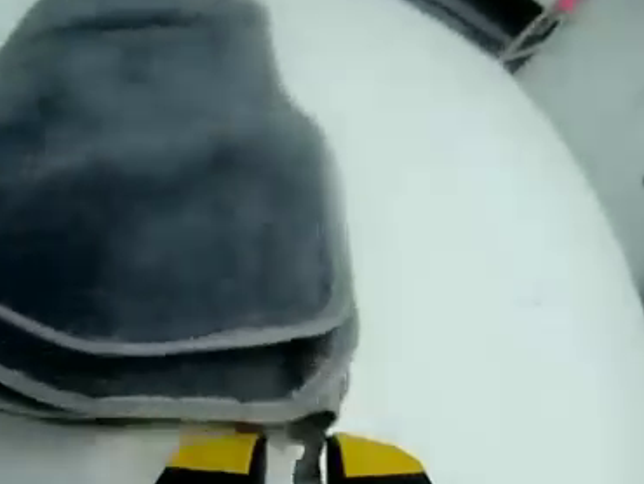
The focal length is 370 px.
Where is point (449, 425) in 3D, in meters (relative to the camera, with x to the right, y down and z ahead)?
(0.073, 0.099, 0.178)

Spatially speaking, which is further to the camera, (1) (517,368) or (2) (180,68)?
(1) (517,368)

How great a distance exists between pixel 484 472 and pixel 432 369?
2.99 inches

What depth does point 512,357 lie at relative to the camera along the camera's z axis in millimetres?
236

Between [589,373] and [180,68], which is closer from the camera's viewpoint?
[180,68]

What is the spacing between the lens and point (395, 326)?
7.66 inches

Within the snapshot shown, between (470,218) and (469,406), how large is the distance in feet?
0.53

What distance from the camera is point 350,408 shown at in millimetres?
156

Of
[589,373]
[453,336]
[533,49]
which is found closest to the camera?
[453,336]

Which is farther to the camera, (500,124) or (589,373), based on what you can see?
(500,124)

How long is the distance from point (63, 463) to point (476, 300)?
25.4cm

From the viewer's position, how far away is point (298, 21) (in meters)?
0.35

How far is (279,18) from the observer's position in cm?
33.6

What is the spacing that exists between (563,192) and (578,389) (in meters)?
0.38

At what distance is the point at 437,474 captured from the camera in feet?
0.52

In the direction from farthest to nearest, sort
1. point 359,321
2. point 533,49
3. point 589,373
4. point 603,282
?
point 533,49
point 603,282
point 589,373
point 359,321

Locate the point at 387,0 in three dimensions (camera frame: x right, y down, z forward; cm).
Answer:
(14.5, -49.7, 63.9)

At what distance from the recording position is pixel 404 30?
0.54 meters

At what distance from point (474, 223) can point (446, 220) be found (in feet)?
0.13

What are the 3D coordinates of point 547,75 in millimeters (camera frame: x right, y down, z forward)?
(1731, -1278, 2230)

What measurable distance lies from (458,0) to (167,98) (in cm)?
253.7

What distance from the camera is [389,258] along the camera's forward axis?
218 mm

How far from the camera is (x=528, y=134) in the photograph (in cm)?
58.9
